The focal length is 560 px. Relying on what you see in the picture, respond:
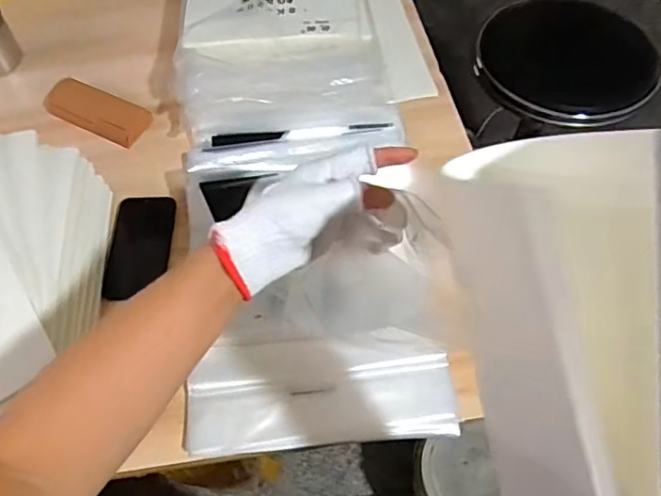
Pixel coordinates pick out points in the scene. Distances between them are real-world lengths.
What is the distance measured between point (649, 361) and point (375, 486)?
4.013 feet

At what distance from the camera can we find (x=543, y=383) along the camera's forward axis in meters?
0.366

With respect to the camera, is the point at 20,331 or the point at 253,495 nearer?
the point at 20,331

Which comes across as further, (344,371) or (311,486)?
(311,486)

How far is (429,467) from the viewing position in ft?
3.875

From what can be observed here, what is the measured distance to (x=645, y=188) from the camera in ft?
0.960

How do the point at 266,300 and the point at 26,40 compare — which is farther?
the point at 26,40

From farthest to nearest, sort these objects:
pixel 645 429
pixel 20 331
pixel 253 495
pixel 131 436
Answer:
pixel 253 495
pixel 20 331
pixel 131 436
pixel 645 429

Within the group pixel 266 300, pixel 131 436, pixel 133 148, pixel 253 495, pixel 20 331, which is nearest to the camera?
pixel 131 436

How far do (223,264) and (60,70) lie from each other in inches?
28.81

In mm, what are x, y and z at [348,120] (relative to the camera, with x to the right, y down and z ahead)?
(24, -186, 814)

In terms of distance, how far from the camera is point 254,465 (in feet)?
3.098

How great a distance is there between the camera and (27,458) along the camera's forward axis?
1.079 ft

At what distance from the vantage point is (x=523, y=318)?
0.369m

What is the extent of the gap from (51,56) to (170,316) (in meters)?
0.783

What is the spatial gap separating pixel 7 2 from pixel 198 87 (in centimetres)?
54.1

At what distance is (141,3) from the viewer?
3.231 feet

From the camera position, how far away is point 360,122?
0.819 m

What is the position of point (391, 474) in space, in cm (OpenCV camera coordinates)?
(14.6, 55.5, 140.1)

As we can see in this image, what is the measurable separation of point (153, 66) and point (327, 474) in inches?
40.88

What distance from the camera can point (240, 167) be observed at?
736 millimetres

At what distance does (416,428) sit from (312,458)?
839 millimetres

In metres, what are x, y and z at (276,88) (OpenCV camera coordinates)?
(-0.077, -0.228, 0.787)
